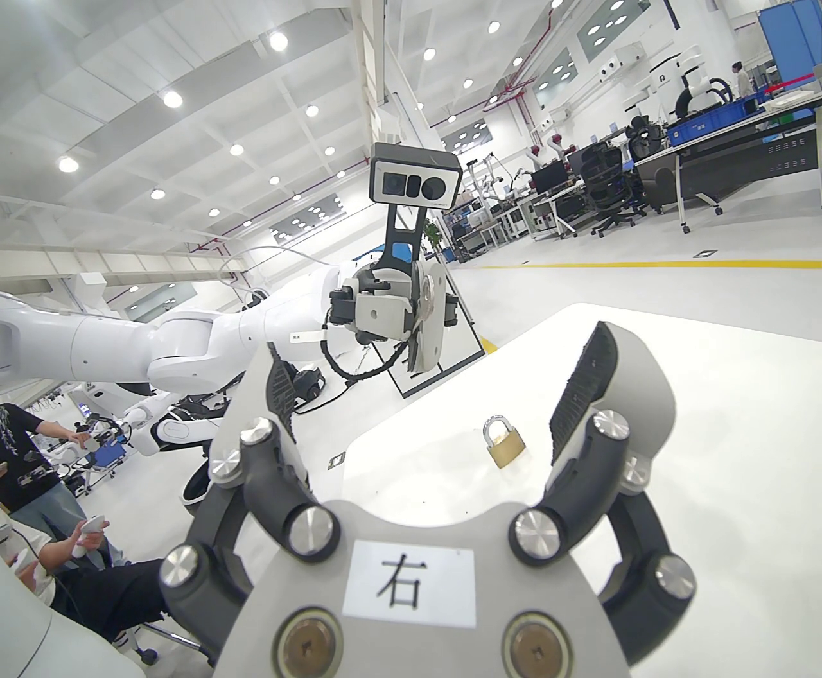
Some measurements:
[request] How long is the small white label located at (395,582) at its longest point? Answer in a sentence.
[reply] It's about 0.021 m long.
